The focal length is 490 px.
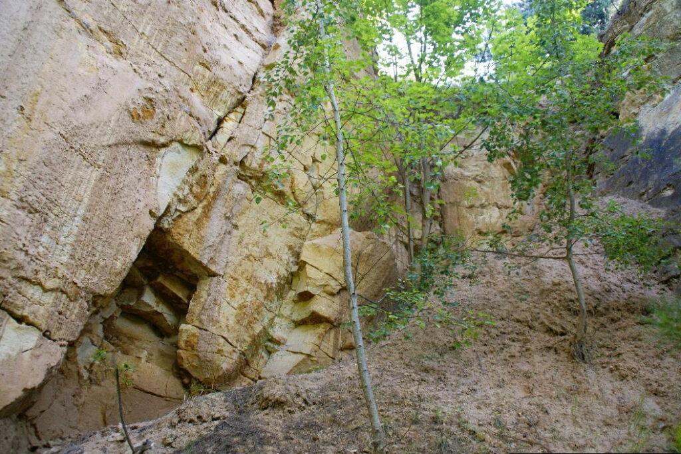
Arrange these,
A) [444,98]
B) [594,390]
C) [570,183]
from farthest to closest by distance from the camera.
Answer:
[444,98], [570,183], [594,390]

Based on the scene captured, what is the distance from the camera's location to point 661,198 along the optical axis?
1095 centimetres

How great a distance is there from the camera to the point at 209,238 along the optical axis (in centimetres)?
991

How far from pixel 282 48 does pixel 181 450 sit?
904cm

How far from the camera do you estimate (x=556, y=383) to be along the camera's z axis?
8109mm

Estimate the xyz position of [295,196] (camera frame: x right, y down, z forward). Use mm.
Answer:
(-1042, -710, 11406)

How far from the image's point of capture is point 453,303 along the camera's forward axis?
8039 mm

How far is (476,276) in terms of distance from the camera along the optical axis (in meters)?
11.1

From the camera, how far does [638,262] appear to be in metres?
9.09

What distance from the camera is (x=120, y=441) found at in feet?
24.9

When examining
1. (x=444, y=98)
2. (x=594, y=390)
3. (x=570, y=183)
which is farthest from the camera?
(x=444, y=98)

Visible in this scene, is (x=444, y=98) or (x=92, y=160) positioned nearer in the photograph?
(x=92, y=160)

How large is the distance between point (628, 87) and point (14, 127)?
10.4 m

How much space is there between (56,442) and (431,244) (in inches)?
358

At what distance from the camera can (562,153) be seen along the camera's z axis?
8859 mm

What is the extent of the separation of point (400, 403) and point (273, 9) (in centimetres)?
1058

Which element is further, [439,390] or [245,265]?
[245,265]

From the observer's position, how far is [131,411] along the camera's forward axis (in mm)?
8938

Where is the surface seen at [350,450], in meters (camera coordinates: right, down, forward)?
(0.14, 3.09, 6.79)

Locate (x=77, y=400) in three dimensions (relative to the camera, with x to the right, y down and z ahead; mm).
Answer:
(-4563, 3011, 8523)

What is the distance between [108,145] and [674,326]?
342 inches

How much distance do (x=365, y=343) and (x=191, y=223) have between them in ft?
14.8

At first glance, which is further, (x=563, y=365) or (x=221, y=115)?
(x=221, y=115)
